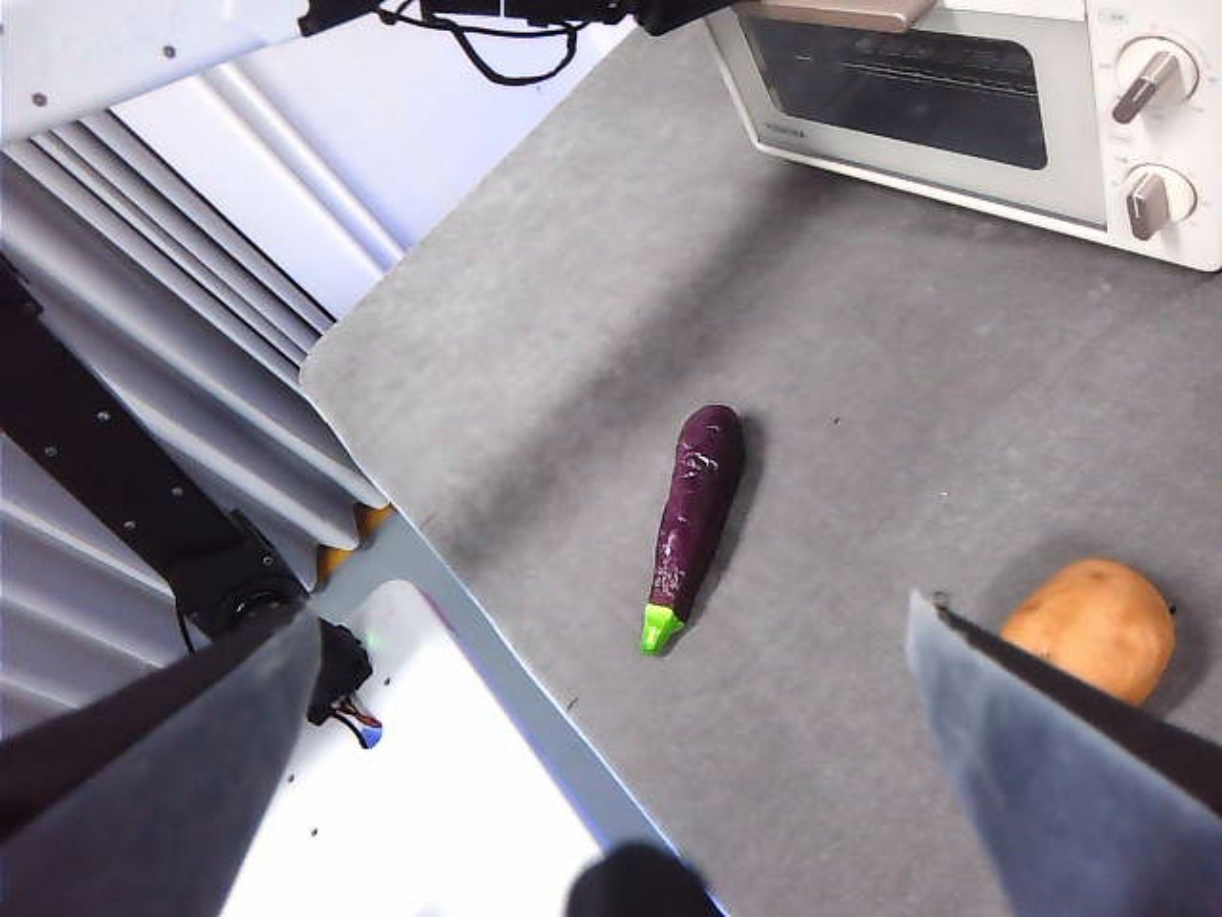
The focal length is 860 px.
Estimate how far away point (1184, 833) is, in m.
0.080
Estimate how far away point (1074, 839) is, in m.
0.096
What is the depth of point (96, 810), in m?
0.081
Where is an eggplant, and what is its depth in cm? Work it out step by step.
Location: (711, 453)
Edges: (671, 637), (720, 406)
Apparent size = √((720 - 671)² + (637 - 406)²) = 236 px
Real size ≈ 15.4 cm
Distance from the camera = focal length × real size / apparent size = 860 × 15.4 / 236 = 56.1 cm
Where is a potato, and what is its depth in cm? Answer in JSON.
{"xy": [1096, 621], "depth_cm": 37.4}
